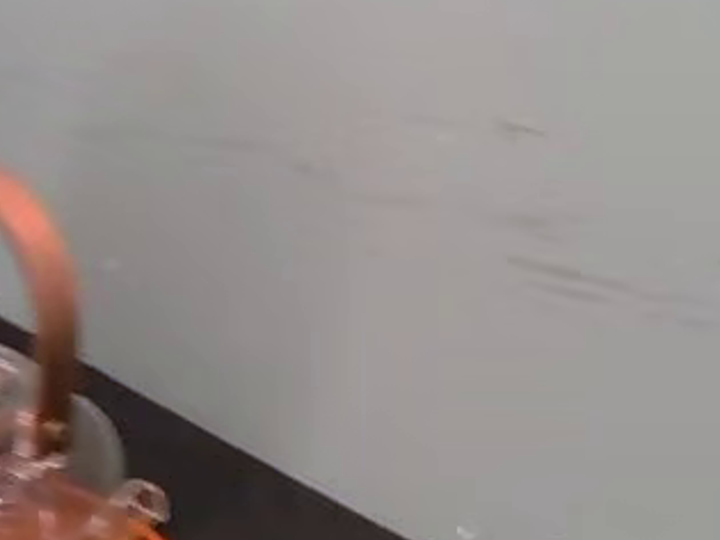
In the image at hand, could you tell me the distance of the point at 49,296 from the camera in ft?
1.012

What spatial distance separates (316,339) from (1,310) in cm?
32.4

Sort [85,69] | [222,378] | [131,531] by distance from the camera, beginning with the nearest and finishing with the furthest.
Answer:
[131,531] → [222,378] → [85,69]

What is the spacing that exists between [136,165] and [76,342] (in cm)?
28.7

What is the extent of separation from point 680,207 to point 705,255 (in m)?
0.023

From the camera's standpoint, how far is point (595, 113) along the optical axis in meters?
0.402

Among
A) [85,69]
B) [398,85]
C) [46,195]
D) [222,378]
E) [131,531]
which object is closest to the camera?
[131,531]

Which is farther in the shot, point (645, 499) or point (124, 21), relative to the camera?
point (124, 21)

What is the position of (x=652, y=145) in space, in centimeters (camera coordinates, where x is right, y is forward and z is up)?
(12.4, 39.0, 5.3)

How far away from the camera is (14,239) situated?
0.307m

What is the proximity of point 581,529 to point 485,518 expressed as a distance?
52mm

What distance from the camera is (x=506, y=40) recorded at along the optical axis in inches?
16.66

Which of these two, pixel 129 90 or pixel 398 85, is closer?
pixel 398 85

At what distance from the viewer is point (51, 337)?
31.0 cm

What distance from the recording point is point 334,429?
1.676ft

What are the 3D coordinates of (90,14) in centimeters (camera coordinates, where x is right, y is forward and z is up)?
(-18.0, 59.7, 16.9)

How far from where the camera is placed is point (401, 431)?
485mm

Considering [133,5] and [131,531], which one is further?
[133,5]

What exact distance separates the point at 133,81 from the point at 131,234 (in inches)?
3.94

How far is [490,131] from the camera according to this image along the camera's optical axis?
43.3cm

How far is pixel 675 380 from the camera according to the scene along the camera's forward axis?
15.57 inches

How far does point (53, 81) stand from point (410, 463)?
0.370 metres

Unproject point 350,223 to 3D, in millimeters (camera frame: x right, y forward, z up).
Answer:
(-5, 488, 25)
